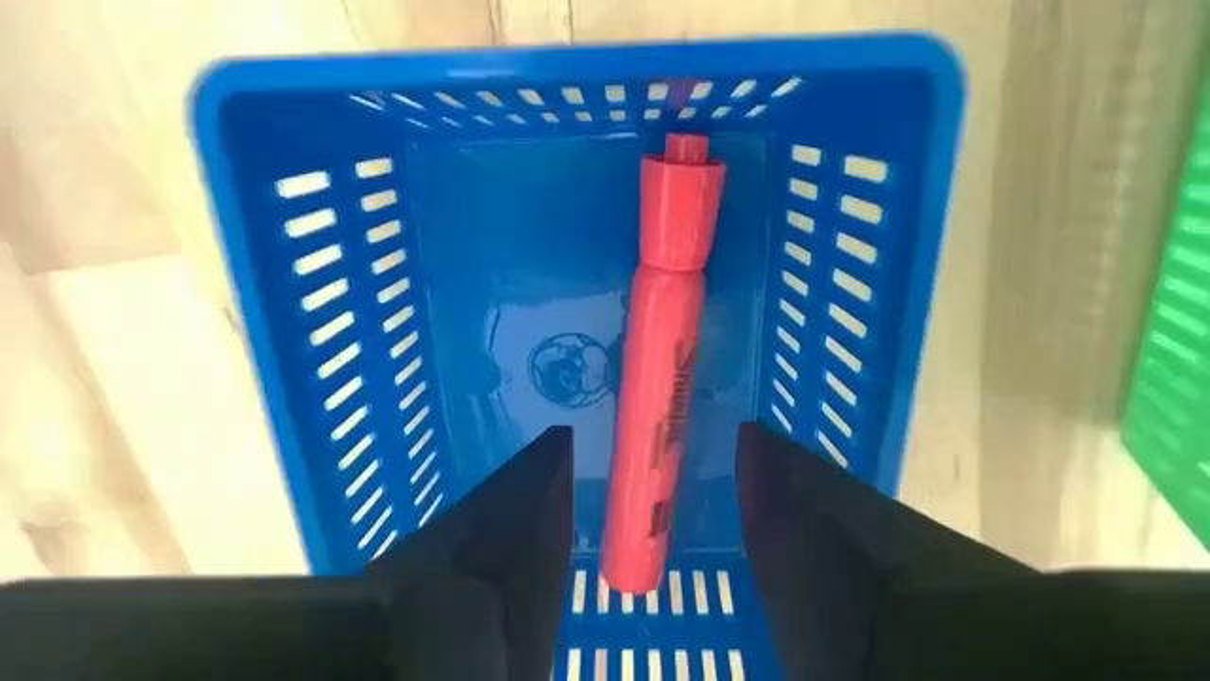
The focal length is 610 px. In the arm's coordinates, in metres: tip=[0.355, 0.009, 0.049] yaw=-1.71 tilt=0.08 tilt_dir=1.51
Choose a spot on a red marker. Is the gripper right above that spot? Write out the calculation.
Red marker: at (658, 379)
Where the gripper would land: (655, 370)
Offset right in the picture ≈ 0.000 m
Offset up in the picture ≈ -0.002 m
Picture right, in the arm's axes = (cos(yaw), sin(yaw)) = (cos(-1.71), sin(-1.71)) = (-0.139, -0.990)
Picture up, in the arm's axes = (-sin(yaw), cos(yaw)) = (0.990, -0.139)
Move = offset right × picture right + offset up × picture up = 0.000 × (-0.139, -0.990) + (-0.002) × (0.990, -0.139) = (-0.002, 0.000) m
New position = tip + move = (0.355, 0.009) + (-0.002, 0.000) = (0.353, 0.009) m
Length of the move = √((-0.002)² + 0.000²) = 0.002 m
Lined up (within 0.02 m)? 0.002 < 0.02, so yes
